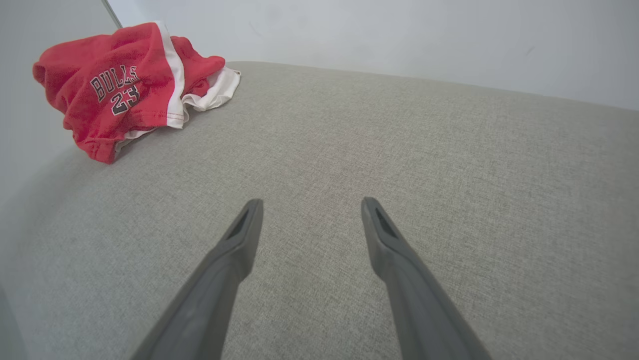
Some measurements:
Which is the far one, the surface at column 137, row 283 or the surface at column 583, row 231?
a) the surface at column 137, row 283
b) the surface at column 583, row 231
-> a) the surface at column 137, row 283
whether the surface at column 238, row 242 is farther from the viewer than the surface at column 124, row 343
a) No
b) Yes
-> a) No
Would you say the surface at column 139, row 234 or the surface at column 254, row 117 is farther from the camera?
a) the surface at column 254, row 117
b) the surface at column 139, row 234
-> a) the surface at column 254, row 117
